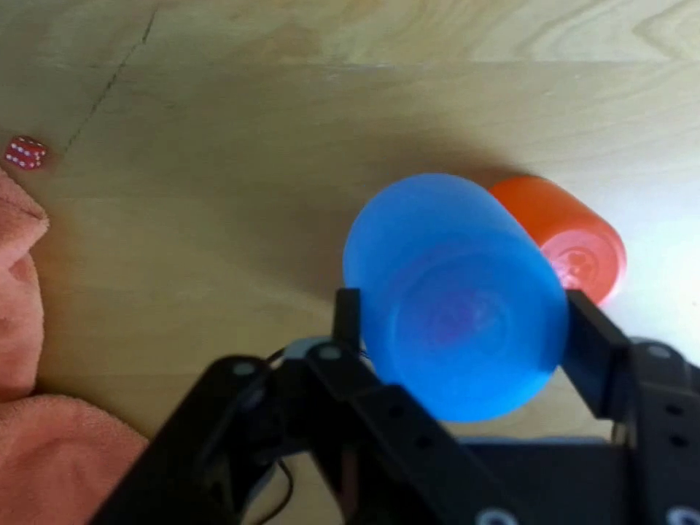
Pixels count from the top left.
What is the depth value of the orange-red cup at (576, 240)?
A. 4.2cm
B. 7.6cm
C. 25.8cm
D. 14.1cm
C
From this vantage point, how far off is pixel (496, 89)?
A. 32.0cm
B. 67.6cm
A
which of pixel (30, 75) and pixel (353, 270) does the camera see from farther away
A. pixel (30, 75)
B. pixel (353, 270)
A
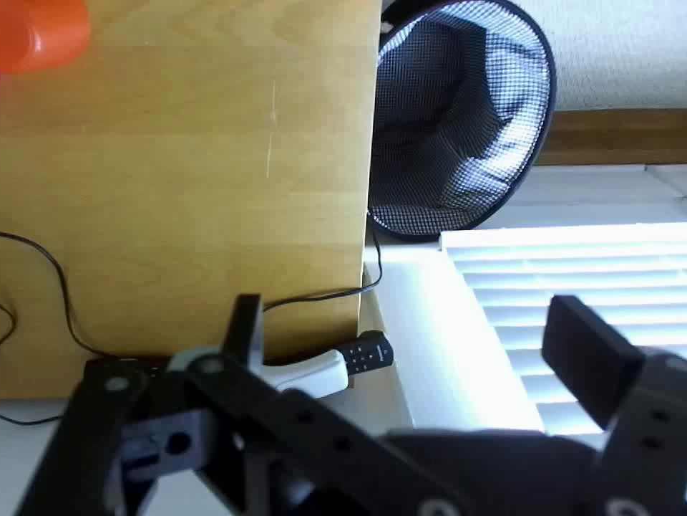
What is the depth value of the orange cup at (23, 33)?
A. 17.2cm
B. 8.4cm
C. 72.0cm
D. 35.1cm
D
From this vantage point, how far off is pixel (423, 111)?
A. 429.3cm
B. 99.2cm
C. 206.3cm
B
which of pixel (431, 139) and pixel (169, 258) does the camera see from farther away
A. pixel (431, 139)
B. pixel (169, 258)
A
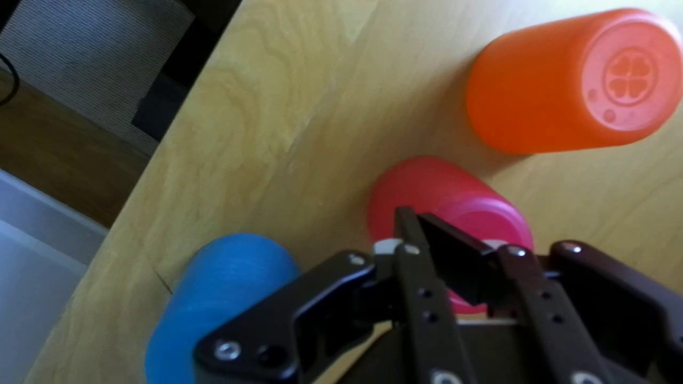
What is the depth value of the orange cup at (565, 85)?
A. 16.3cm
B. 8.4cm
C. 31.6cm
A
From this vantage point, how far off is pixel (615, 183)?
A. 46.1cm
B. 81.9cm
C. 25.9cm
C
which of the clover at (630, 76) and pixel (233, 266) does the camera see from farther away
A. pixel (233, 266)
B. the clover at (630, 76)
A
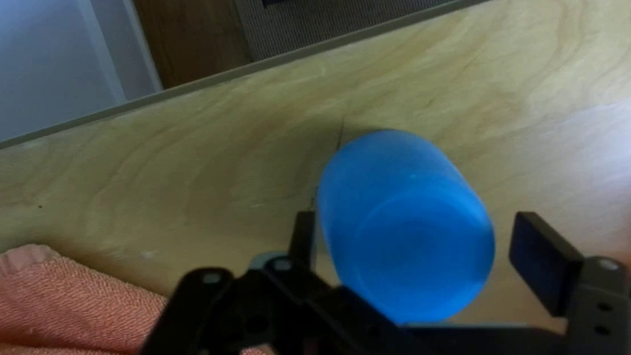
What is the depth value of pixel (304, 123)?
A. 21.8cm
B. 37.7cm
A
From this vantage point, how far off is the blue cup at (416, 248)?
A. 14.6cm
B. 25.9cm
A
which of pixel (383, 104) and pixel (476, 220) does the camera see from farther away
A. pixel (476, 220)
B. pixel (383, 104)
B
